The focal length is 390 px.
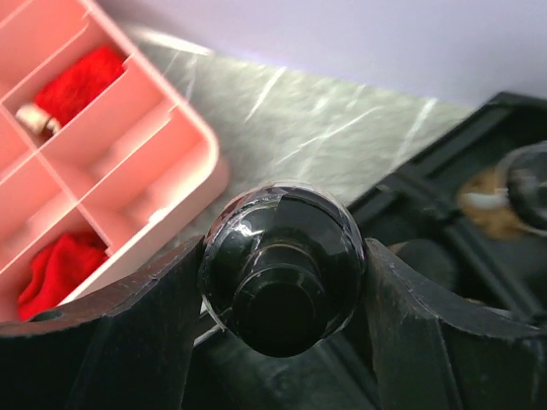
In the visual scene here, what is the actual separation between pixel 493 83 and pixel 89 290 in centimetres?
36.4

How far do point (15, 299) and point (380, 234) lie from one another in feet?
1.061

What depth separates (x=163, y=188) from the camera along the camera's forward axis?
37.9 cm

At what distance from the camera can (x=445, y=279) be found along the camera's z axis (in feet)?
0.776

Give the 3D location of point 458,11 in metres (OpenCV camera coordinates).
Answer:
(0.127, -0.133, 0.254)

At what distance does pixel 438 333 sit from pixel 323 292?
4.1 cm

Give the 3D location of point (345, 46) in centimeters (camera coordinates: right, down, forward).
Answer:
(6.3, -13.9, 33.4)

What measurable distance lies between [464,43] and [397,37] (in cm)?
5.1

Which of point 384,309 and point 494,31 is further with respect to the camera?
point 494,31

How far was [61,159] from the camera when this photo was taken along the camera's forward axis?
0.352 meters

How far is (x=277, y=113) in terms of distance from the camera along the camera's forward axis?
0.378 metres

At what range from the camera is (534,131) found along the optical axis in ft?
0.984

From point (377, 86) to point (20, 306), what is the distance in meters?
0.371

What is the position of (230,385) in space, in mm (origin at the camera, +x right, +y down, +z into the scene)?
(-38, 161, 349)

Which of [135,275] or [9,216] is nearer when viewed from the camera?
[135,275]

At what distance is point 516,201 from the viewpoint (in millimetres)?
245

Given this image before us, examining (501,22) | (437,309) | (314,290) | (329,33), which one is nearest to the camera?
(437,309)

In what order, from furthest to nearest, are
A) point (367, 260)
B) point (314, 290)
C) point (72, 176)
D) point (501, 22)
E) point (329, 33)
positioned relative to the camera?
1. point (72, 176)
2. point (329, 33)
3. point (501, 22)
4. point (367, 260)
5. point (314, 290)

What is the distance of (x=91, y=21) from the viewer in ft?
1.102

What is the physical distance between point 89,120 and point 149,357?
297 mm

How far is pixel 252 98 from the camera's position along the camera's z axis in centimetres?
38.4

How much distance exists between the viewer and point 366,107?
14.47 inches
